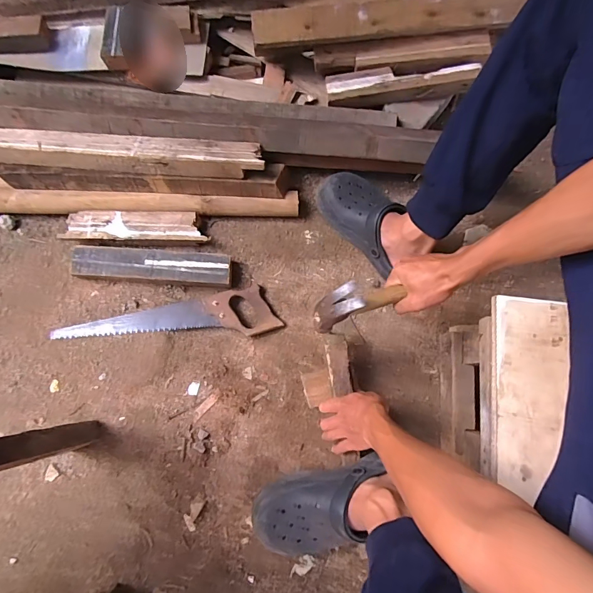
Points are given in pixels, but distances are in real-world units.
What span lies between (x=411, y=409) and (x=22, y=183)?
0.854 meters

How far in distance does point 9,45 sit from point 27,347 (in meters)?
0.590

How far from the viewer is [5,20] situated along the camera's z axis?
73.8cm

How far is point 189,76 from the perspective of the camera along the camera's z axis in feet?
2.560

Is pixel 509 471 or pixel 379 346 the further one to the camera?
pixel 379 346

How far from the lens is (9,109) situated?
2.298 ft

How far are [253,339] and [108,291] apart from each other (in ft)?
0.970

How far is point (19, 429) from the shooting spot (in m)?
0.690

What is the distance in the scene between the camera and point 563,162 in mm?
437

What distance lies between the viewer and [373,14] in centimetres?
70.8

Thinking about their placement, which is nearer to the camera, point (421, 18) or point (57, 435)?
point (57, 435)

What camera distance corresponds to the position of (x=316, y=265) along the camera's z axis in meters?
0.782

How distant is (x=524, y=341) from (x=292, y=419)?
1.350ft

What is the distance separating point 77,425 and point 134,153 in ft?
1.546

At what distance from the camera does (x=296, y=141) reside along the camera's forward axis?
0.710 m

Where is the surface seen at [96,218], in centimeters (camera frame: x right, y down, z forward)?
(-38.5, -15.0, 74.2)

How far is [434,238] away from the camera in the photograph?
2.107ft

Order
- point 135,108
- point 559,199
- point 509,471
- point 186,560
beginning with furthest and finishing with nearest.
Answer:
point 135,108
point 186,560
point 509,471
point 559,199

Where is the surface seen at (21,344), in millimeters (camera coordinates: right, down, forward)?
(-516, 90, 724)

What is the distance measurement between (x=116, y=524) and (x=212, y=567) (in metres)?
0.180

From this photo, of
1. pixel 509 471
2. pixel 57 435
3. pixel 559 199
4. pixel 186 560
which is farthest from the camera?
pixel 186 560

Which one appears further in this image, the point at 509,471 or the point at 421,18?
the point at 421,18

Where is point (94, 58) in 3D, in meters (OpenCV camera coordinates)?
(-0.399, -0.471, 0.763)
